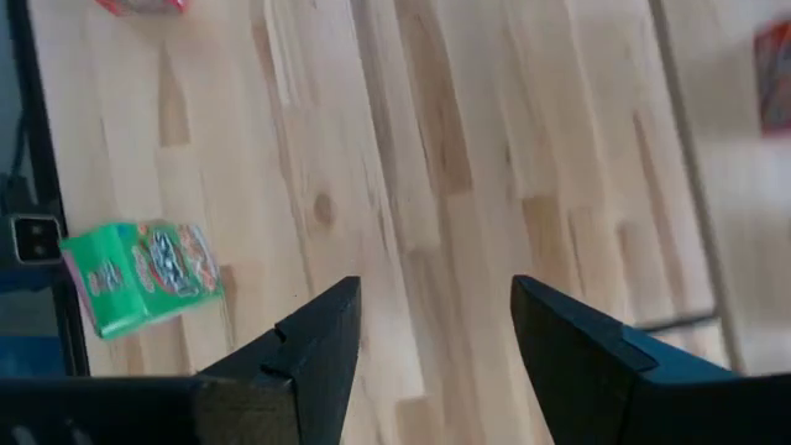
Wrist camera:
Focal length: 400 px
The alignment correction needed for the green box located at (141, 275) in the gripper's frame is 20.0cm left and 8.1cm down.
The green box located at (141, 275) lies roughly 26.9cm from the fingertips.
